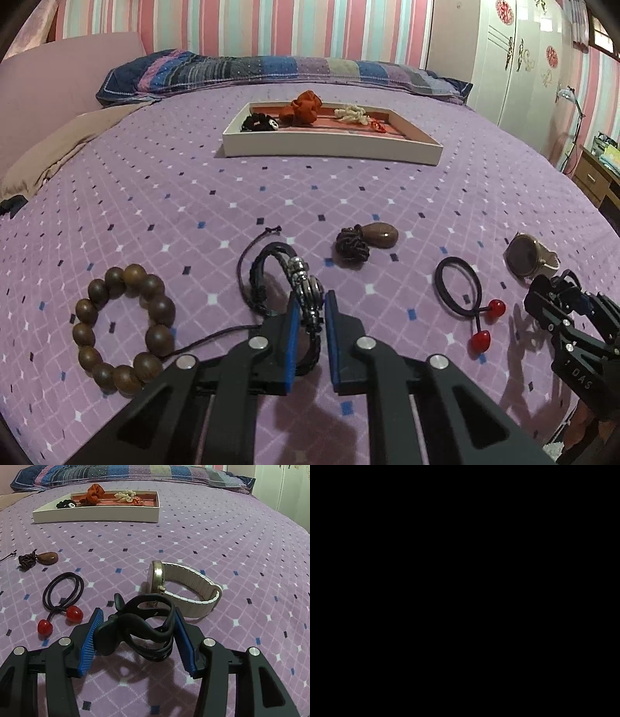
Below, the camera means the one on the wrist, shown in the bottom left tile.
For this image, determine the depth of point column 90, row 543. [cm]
24.3 centimetres.

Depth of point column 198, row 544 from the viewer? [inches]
10.4 inches.

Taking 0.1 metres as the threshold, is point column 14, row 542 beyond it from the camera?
Yes.

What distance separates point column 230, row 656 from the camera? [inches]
2.9 inches.

